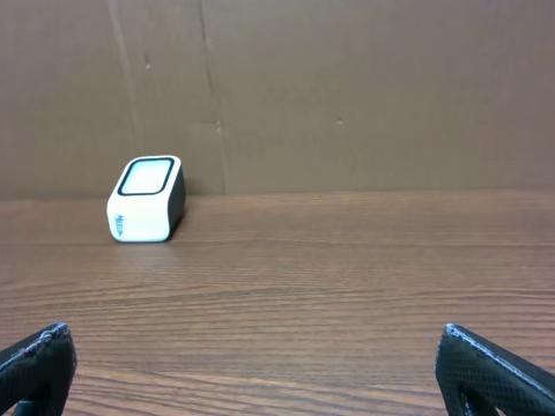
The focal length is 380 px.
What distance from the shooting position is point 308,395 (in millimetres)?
291

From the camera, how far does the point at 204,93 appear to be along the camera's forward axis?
592 millimetres

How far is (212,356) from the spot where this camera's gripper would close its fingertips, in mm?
260

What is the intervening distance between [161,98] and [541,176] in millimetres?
606

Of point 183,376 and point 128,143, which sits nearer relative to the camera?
point 183,376

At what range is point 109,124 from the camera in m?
0.63

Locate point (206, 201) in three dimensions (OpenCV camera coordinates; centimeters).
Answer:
(-12.3, -1.1, 63.8)

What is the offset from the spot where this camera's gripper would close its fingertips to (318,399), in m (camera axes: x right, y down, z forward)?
(0.037, 0.112, 0.194)

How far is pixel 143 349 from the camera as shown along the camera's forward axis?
1.119 ft

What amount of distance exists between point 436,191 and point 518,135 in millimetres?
136

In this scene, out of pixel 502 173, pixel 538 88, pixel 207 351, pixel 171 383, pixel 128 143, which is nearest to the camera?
pixel 171 383

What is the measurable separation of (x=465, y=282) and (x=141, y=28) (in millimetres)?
560

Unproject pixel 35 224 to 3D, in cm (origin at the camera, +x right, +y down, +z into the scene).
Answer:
(-40.8, 2.8, 60.3)

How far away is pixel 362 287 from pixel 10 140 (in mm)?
680

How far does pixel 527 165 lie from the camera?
1.925ft

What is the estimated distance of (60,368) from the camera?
0.281 ft

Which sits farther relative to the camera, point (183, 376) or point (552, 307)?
point (552, 307)

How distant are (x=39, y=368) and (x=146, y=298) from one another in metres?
0.35

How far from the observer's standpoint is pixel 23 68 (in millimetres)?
606

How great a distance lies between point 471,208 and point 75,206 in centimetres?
65.1

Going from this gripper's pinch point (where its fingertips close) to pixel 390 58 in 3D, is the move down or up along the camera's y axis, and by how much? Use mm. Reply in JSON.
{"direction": "up", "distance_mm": 248}

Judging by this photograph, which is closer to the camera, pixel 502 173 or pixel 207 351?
pixel 207 351

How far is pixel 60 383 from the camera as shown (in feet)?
0.28

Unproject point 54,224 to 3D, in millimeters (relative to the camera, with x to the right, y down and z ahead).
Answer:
(-370, 28, 598)

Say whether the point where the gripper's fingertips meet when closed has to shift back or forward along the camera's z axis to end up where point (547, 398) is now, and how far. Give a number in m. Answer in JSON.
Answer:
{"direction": "back", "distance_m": 0.032}

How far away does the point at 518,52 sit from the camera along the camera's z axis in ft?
1.72

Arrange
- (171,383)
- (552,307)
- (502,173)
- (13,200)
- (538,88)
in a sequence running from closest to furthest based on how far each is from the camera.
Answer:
1. (171,383)
2. (552,307)
3. (538,88)
4. (502,173)
5. (13,200)
